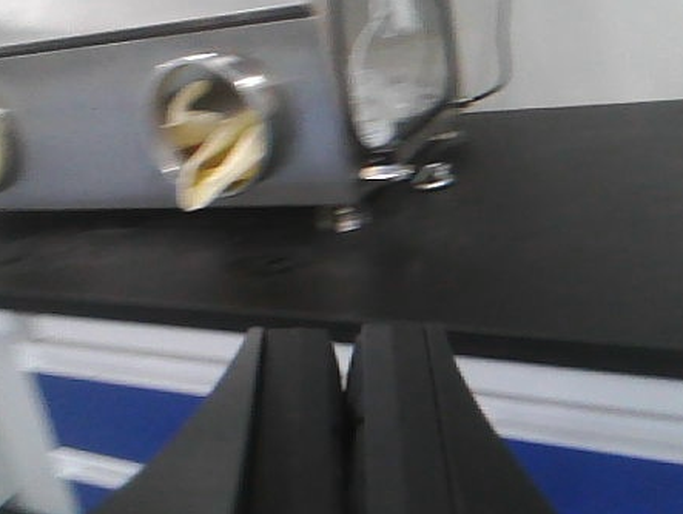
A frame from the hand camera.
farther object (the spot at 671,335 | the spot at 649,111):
The spot at 649,111
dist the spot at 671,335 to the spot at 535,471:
5.7 inches
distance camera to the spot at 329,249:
29.8 inches
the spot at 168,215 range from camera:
37.5 inches
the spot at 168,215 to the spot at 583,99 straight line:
25.7 inches
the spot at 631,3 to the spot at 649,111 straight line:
6.9 inches
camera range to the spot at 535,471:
22.8 inches
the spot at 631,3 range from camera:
42.5 inches
